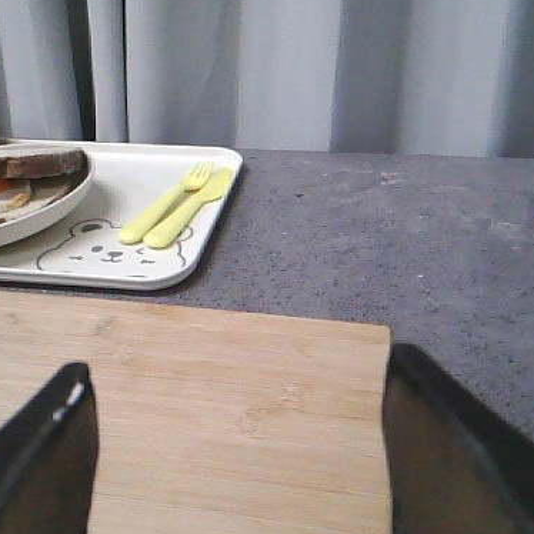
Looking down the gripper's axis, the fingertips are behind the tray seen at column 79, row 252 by four hundred five millimetres.
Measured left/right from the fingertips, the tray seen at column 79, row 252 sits one hundred twenty-five millimetres to the left.
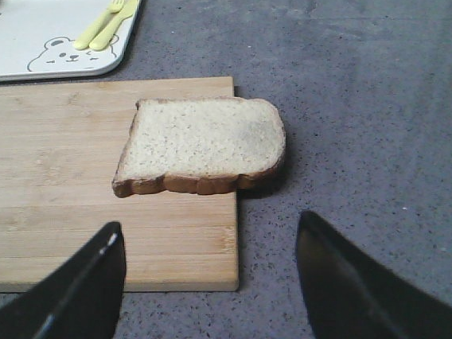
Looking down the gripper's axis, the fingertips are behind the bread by two hundred seven millimetres.
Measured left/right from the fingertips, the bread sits eight millimetres to the left.
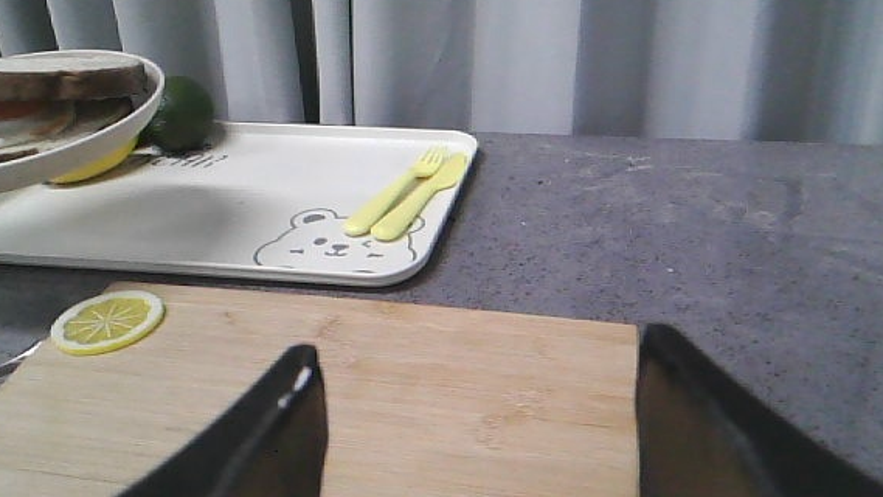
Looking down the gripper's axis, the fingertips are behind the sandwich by three hundred fifty-two millimetres.
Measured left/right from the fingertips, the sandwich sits two hundred sixty-three millimetres to the left.
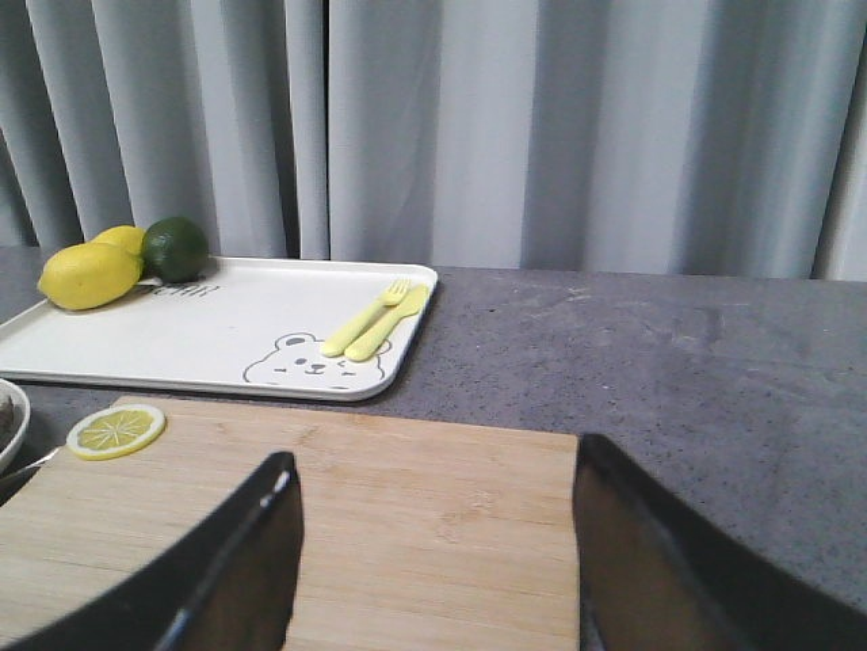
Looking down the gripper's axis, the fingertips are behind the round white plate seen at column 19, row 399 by three hundred one millimetres.
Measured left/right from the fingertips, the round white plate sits two hundred eighty millimetres to the left.
